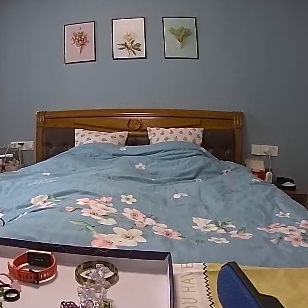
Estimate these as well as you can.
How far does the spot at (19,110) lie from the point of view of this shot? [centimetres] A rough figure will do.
257 centimetres.

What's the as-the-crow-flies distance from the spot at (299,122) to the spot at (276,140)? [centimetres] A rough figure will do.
29 centimetres.

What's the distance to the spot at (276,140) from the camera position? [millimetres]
2430 millimetres.

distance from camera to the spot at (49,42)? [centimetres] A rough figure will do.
249 centimetres.

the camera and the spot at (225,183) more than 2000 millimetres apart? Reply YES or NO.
NO.

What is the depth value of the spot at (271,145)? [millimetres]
2438 millimetres.

